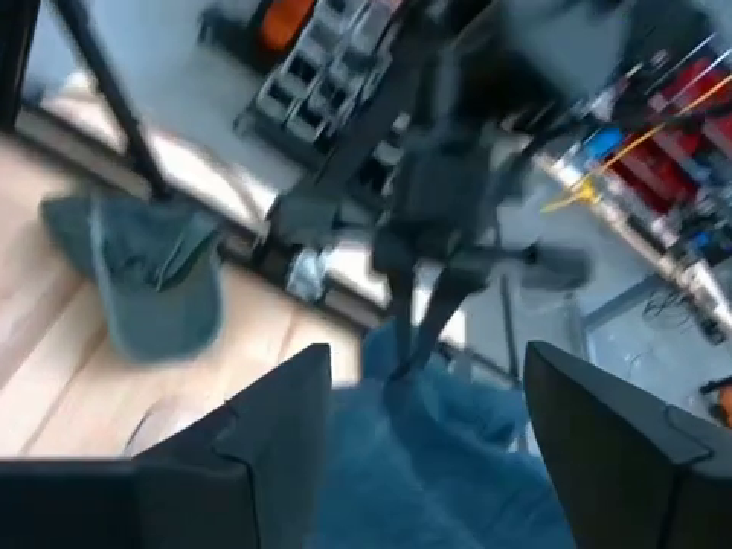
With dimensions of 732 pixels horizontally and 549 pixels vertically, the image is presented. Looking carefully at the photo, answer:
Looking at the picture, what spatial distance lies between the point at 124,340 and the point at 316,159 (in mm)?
1928

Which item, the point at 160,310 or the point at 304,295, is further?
the point at 304,295

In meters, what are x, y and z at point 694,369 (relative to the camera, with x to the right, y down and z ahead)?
(2.613, 0.757, 3.815)

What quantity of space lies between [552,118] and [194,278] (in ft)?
1.556

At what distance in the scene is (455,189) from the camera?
0.267 m

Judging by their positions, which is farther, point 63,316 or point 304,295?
point 304,295

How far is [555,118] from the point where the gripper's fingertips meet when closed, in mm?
188

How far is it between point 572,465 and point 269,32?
2.769m

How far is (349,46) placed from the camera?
201.5 cm

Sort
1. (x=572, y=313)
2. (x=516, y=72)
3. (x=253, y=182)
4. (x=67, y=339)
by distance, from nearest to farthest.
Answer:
(x=516, y=72) → (x=67, y=339) → (x=253, y=182) → (x=572, y=313)

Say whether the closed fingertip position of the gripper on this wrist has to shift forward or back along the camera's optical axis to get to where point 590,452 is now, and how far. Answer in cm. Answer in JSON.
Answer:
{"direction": "back", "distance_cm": 3.2}

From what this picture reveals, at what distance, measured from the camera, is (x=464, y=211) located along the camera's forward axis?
0.882 feet

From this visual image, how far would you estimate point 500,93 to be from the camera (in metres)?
0.247

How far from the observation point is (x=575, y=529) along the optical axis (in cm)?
8.3

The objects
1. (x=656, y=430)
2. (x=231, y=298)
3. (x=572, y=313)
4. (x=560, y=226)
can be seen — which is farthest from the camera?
(x=560, y=226)

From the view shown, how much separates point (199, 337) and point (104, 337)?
0.316ft

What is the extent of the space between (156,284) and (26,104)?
0.949 ft

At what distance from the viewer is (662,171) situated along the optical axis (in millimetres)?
4502

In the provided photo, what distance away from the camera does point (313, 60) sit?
206.5 centimetres

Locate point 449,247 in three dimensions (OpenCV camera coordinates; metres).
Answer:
(0.048, -0.015, 0.281)

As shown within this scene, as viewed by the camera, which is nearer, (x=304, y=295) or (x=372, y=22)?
(x=304, y=295)

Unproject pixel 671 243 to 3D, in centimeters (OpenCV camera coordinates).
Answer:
(157.4, -16.1, 247.9)

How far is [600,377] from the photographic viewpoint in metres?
0.083

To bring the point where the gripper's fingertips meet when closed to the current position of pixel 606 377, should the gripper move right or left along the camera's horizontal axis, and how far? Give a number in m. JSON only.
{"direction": "right", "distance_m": 0.028}

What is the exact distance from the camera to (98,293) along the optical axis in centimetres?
54.9

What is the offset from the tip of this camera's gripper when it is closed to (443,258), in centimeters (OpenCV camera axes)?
(3.2, -2.8, 17.6)

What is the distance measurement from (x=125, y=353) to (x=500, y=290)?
2586mm
